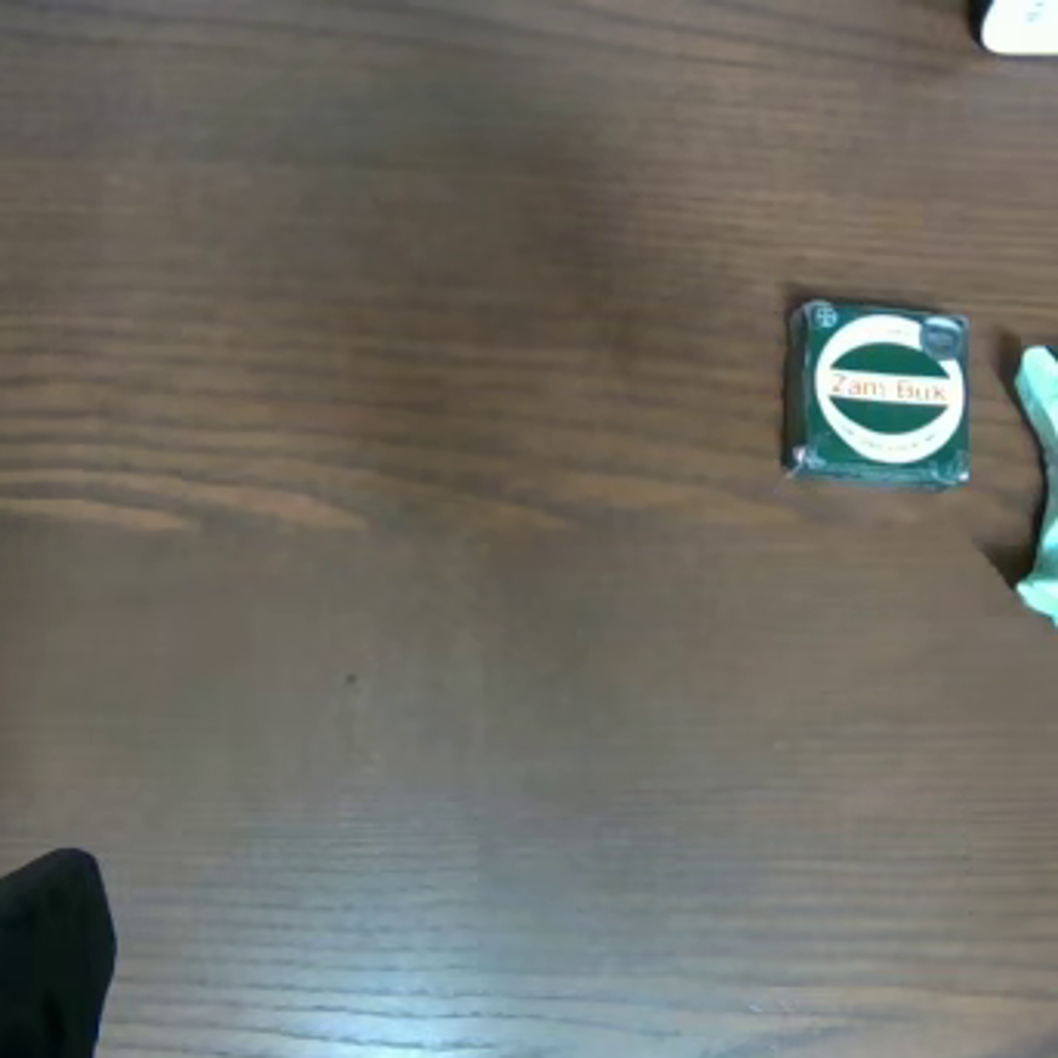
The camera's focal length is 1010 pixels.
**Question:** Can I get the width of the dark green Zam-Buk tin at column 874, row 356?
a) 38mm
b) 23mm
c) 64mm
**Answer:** c

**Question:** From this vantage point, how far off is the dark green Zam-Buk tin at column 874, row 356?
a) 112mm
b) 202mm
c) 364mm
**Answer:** c

